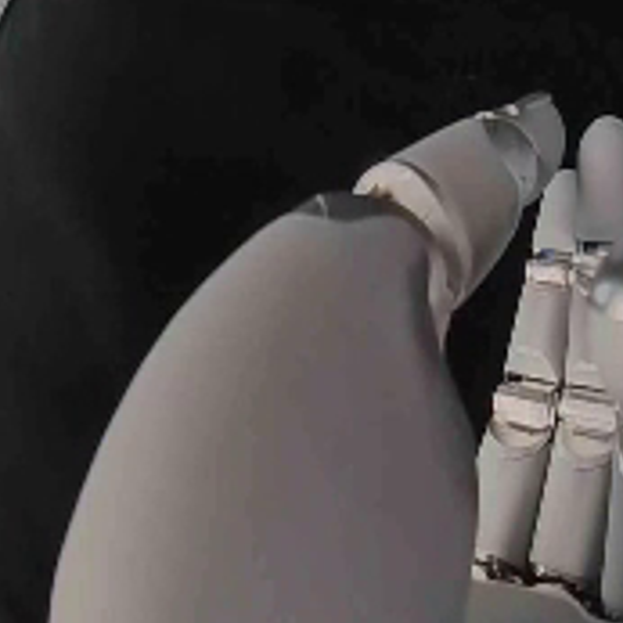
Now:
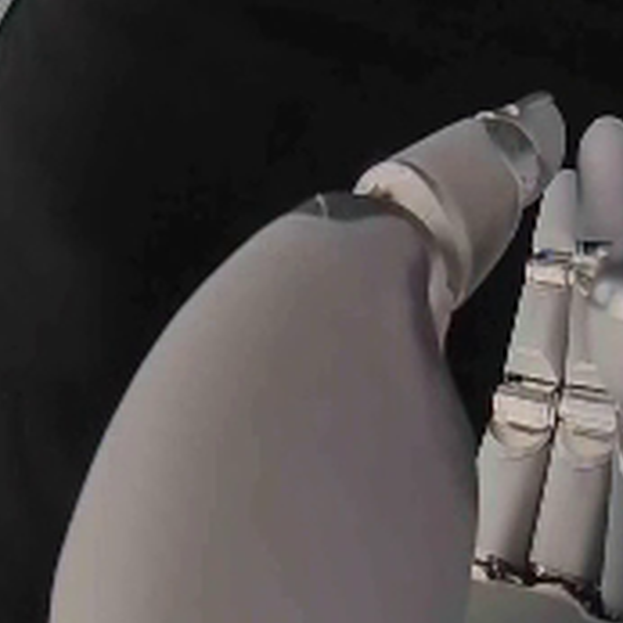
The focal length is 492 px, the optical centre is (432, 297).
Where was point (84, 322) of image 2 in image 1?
[101, 287]
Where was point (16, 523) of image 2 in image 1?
[36, 489]
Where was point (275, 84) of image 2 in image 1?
[287, 47]
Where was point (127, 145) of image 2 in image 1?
[141, 113]
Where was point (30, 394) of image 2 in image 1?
[49, 361]
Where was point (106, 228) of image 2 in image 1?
[121, 195]
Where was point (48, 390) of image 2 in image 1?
[66, 356]
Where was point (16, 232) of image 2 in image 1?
[31, 204]
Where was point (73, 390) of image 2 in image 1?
[92, 355]
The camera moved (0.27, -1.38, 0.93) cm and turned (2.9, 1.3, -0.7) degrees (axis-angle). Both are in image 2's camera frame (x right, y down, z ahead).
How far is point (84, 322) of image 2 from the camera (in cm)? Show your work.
In image 1: (101, 287)
Lens distortion: too large to triangulate
Depth by eye ≈ 56.5 cm
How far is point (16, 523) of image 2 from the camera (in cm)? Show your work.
In image 1: (36, 489)
Lens distortion: too large to triangulate
Depth by eye ≈ 51.6 cm
